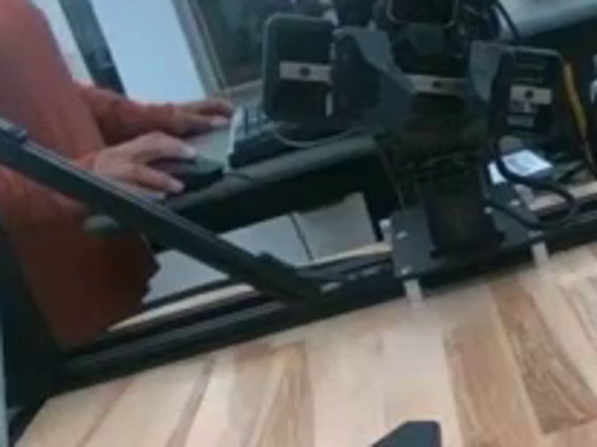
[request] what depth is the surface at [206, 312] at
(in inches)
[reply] 31.4 inches
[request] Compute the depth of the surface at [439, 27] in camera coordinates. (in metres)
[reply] 0.606 metres
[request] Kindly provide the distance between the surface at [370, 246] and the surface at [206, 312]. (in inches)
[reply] 5.6 inches
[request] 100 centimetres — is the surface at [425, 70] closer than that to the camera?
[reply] yep
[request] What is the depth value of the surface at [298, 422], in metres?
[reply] 0.589 metres
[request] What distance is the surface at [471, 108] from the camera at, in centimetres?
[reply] 61.7 centimetres
